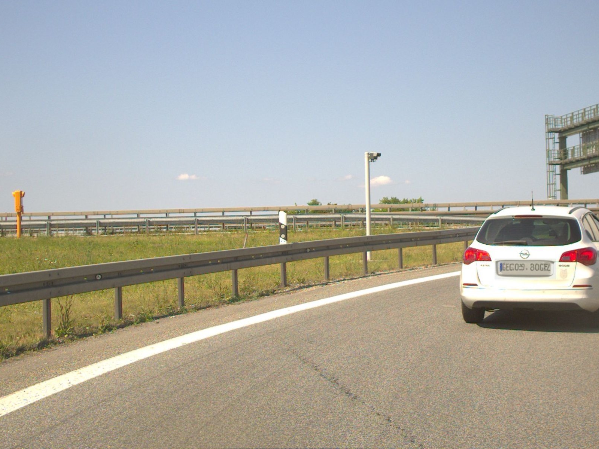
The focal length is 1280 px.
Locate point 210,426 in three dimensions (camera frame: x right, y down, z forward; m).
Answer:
(-0.60, 1.35, 8.66)

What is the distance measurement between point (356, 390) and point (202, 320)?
18.1 feet

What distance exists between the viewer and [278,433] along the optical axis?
856 cm

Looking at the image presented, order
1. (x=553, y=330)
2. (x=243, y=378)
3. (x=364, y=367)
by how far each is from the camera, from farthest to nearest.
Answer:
1. (x=553, y=330)
2. (x=364, y=367)
3. (x=243, y=378)

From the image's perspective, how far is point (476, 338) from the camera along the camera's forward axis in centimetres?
1447

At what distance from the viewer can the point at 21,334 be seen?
552 inches

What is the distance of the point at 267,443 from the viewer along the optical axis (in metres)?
8.14

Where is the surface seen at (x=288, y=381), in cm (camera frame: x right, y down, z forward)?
(-9, 132, 1086)

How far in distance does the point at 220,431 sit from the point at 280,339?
18.6ft

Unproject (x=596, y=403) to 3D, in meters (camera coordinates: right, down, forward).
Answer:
(2.30, 1.38, 9.99)

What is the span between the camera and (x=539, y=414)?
9.45 meters

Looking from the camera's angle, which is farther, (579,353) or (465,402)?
(579,353)

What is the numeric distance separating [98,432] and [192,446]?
32.6 inches

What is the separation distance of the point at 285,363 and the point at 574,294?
411 centimetres

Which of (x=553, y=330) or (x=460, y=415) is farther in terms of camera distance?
(x=553, y=330)

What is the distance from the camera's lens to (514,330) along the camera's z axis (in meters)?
15.1

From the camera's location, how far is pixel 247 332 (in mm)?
14566

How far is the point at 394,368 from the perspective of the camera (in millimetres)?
11851

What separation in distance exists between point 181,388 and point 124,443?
2.41 metres

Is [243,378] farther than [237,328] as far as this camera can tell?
No

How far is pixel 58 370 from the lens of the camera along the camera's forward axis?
36.6 feet

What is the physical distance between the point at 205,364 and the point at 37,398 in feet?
7.62

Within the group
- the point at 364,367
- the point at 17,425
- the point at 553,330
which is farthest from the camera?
the point at 553,330
